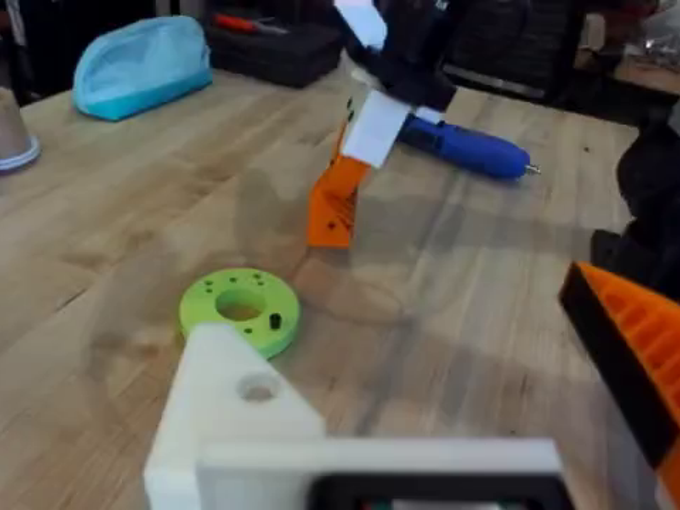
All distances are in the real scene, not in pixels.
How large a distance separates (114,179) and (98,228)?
0.09 m

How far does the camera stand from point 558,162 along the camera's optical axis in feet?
2.31

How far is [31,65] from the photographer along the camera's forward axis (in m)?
2.44

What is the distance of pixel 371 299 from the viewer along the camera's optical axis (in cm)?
43.3

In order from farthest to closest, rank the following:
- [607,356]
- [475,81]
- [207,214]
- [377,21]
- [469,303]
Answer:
[475,81] > [207,214] > [469,303] > [377,21] > [607,356]

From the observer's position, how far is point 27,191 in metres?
0.50

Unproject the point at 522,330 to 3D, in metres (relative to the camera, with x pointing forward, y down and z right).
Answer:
(0.426, 0.062, 0.148)

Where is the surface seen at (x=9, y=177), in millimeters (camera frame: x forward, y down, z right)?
(515, -79, -337)

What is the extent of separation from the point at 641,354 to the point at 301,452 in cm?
9.1

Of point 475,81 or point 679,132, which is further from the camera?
point 475,81

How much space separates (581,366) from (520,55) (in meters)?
1.49

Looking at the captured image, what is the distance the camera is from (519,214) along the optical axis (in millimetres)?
580

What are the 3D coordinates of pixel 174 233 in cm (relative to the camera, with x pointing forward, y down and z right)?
(47.4, -2.0, -15.3)

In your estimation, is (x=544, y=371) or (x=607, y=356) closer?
(x=607, y=356)

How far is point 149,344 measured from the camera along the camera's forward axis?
1.196 feet

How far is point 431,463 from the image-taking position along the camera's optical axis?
0.281 ft

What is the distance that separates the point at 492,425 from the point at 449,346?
0.07 metres

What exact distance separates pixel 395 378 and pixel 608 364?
0.24m

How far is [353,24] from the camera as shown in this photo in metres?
0.34

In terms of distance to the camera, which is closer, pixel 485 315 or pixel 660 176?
pixel 660 176

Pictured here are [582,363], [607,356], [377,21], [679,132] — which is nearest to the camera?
[607,356]

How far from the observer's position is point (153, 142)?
2.015 feet

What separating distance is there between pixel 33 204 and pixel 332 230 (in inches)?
11.36
